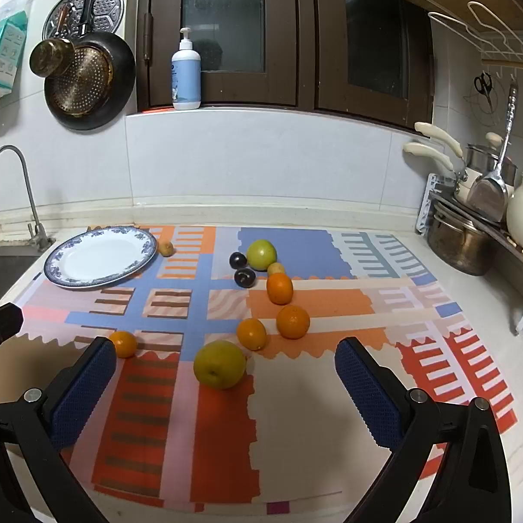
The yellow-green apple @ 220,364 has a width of 4.8 centimeters.
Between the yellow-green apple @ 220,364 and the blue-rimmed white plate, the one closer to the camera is the yellow-green apple.
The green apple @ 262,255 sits 40.1 centimeters from the camera.
